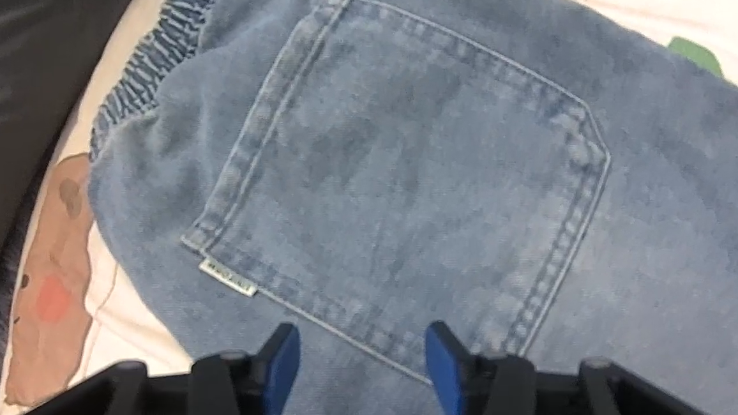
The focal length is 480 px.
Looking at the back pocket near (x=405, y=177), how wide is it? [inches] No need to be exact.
Approx. 6in

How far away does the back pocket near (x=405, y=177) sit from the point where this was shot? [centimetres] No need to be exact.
Approx. 21cm

